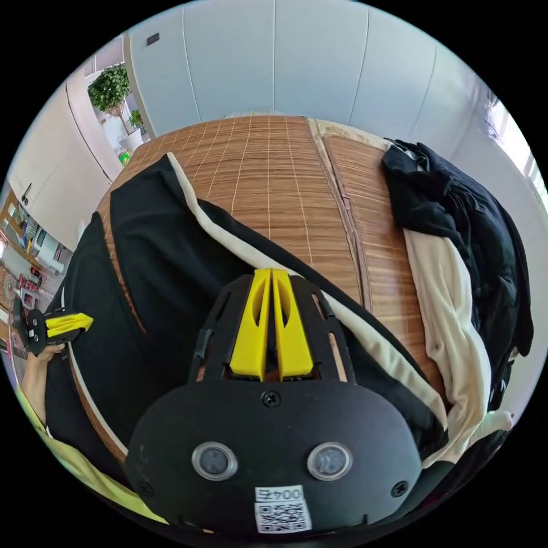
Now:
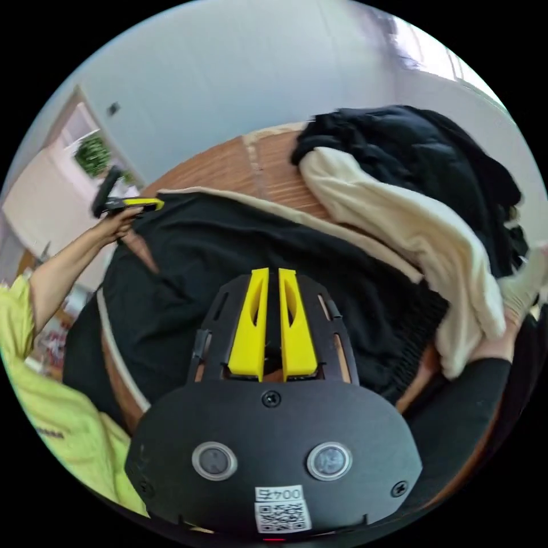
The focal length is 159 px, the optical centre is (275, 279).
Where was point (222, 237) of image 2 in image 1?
hidden
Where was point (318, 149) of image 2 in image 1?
[444, 239]
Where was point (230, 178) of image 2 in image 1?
[295, 188]
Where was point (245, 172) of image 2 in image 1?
[320, 187]
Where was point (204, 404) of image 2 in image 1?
on the gripper
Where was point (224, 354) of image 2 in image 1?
on the gripper
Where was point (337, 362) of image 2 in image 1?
on the gripper
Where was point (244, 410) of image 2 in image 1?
on the gripper
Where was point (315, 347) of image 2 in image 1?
on the gripper
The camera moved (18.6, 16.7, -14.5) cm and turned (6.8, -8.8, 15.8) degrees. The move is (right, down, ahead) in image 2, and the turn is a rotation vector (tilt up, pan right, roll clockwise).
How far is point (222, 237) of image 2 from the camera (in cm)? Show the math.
Same point in image 1: hidden, so can't triangulate
Depth by eye ≈ 31.8 cm
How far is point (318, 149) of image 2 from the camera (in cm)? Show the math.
Same point in image 1: (444, 239)
Lens distortion: too large to triangulate
Depth by eye ≈ 28.5 cm
